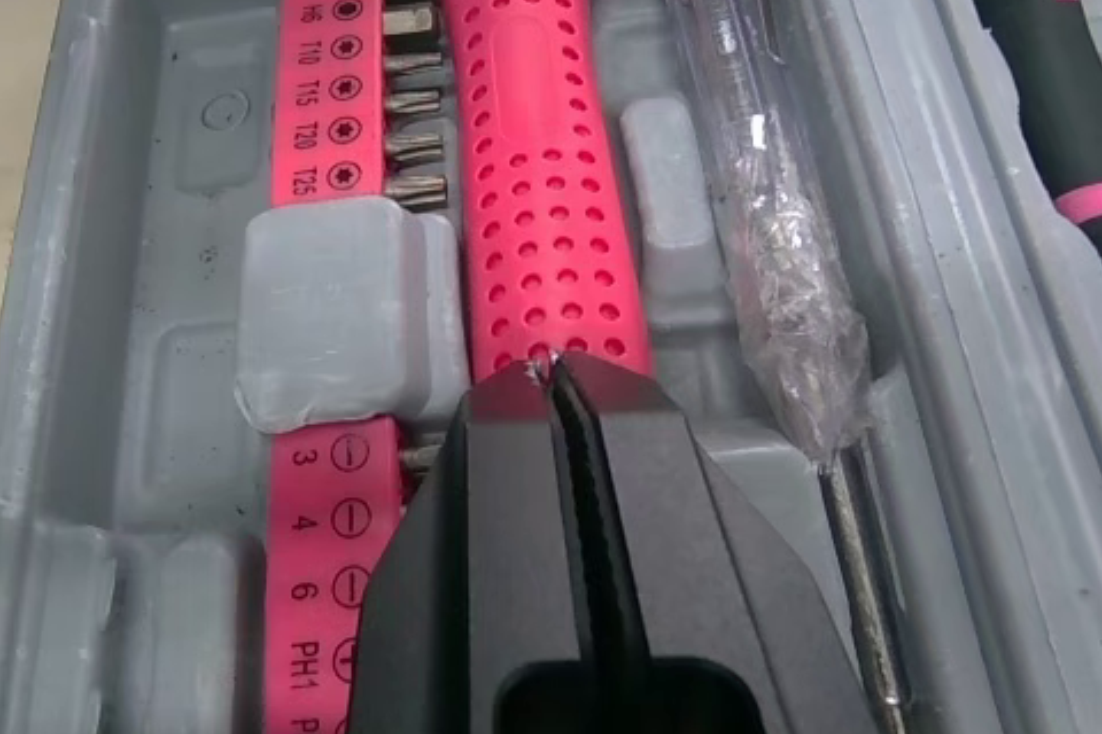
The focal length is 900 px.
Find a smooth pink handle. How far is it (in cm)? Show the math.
Location: (554, 278)
Opposite edges: (462, 153), (606, 140)
Span in the image = sqrt((606 - 462)^2 + (153 - 140)^2) = 145 px
Physical span: about 1.9 cm
Distance from the camera = focal length * physical span / span in the image = 900 * 1.9 / 145 = 11.8 cm
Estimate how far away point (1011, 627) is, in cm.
8.7
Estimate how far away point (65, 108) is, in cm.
13.1
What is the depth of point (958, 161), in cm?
11.0
